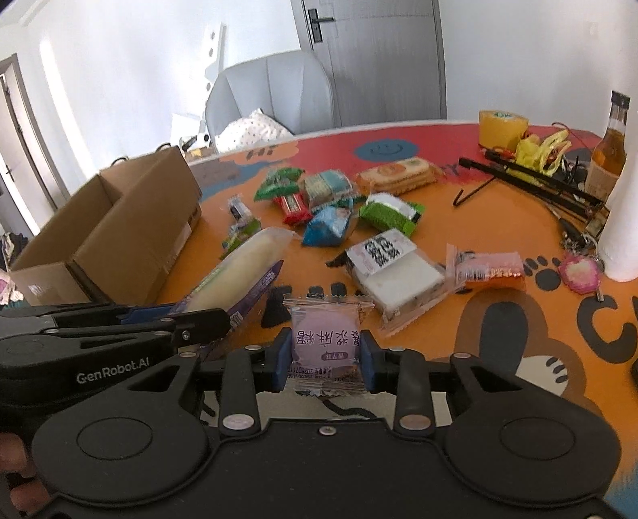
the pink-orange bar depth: 19.3 centimetres
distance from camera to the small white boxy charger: can't see any small white boxy charger
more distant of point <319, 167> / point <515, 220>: point <319, 167>
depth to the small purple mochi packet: 13.7 centimetres
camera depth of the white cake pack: 21.1 centimetres
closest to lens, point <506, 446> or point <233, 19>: point <506, 446>
